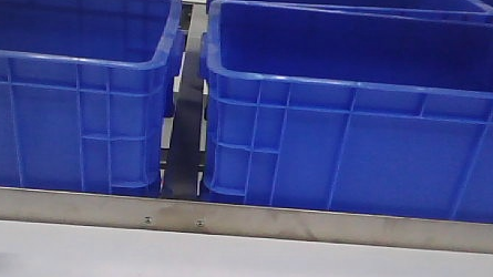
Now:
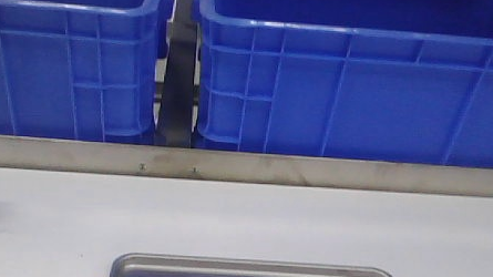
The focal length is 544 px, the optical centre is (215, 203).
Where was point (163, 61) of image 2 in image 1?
[170, 120]
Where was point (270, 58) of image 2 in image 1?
[276, 110]
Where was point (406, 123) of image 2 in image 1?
[412, 177]
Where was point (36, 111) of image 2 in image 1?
[43, 163]
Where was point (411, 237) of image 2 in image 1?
out of view
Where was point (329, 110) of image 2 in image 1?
[335, 163]
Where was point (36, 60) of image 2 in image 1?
[45, 112]
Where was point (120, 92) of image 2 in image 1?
[127, 144]
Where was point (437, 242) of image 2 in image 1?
out of view
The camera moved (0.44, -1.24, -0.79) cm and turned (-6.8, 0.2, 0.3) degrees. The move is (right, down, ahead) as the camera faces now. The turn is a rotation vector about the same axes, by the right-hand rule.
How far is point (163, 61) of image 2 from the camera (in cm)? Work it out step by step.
Match in image 1: (170, 120)
Lens distortion: small
Without the rotation = (170, 120) rotated by (6.8, -0.2, -0.3) degrees = (166, 53)
Disparity in y = 53 - 61 = -8 px, too small to triangulate
Estimated depth: about 77.8 cm
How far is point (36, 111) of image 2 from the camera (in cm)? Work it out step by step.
Match in image 1: (43, 163)
Lens distortion: small
Without the rotation = (43, 163) rotated by (6.8, -0.2, -0.3) degrees = (38, 98)
Disparity in y = 98 - 111 = -13 px
Pixels from centre = 98 - 203 = -105 px
Depth = (focal length * move down - pixels from centre * move ahead) / disparity = (544 * (-1.24) - (-105) * (-0.79)) / (-13) = (-674.56 - 82.95) / (-13) = -757.51 / (-13) = 58.3 cm
